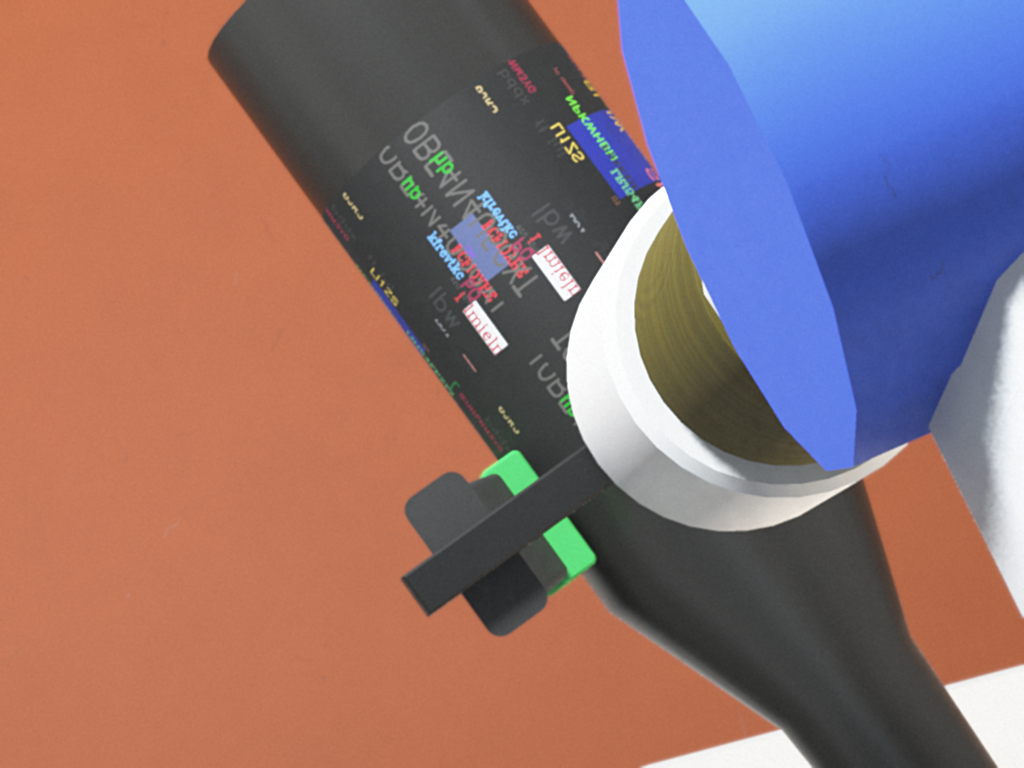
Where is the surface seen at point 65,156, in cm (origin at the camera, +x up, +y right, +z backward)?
(13.3, -26.0, -165.1)

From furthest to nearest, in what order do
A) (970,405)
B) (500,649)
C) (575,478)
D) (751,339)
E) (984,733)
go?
1. (500,649)
2. (984,733)
3. (575,478)
4. (751,339)
5. (970,405)

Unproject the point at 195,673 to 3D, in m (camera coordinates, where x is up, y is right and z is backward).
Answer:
(-0.160, -0.175, -1.568)

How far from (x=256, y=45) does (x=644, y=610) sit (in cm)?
13.4

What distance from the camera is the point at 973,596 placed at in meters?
1.582

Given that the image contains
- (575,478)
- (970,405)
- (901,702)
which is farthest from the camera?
(901,702)

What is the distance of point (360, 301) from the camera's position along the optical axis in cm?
162.8

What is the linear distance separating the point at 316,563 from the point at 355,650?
0.178 ft

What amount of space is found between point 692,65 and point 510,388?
0.251 metres

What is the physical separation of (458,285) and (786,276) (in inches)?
9.90

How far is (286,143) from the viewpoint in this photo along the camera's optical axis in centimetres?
56.3

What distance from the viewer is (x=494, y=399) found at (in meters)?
0.552

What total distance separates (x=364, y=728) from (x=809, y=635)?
1034 millimetres

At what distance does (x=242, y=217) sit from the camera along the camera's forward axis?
5.385ft

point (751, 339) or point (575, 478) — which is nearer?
point (751, 339)

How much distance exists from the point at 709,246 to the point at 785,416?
0.022m

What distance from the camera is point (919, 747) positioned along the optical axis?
54.9cm

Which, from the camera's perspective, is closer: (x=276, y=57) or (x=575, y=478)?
(x=575, y=478)

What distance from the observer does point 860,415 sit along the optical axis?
0.967ft

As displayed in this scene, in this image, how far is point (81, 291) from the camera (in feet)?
5.343

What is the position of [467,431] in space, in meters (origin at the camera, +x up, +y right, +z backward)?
(-0.027, -0.025, -1.607)

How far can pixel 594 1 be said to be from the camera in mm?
1680

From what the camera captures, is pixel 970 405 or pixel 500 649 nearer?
pixel 970 405
